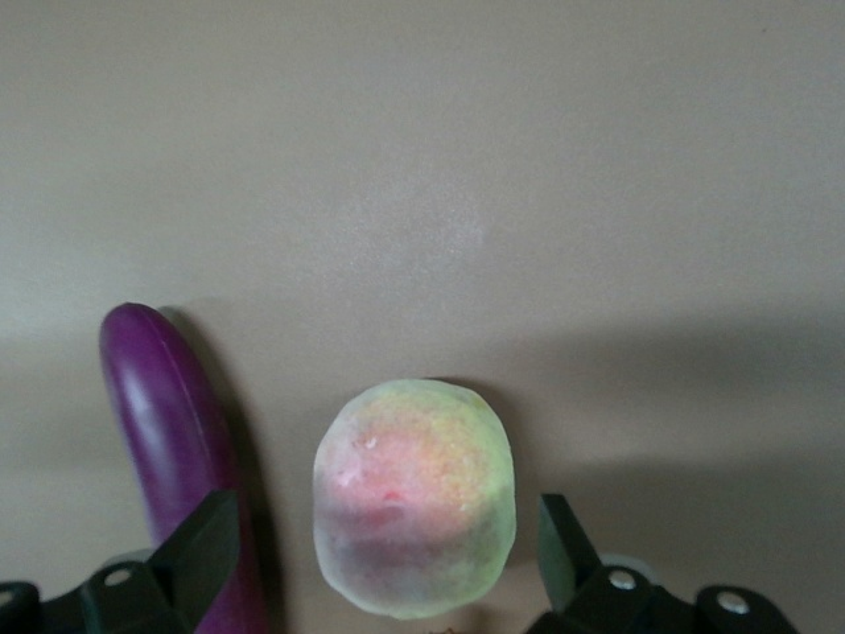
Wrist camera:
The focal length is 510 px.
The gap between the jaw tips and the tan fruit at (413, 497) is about 1.4 centimeters.
